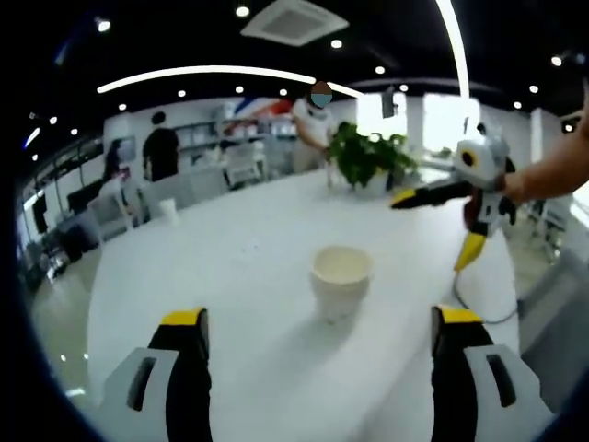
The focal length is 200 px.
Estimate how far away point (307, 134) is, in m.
1.49
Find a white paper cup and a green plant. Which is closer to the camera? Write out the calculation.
White paper cup: pixel (342, 269), depth ≈ 24.7 cm
Green plant: pixel (361, 156), depth ≈ 71.4 cm
Compare the depths: 24.7 < 71.4
Closer to the camera: white paper cup
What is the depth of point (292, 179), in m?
1.23
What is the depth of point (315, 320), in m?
0.28
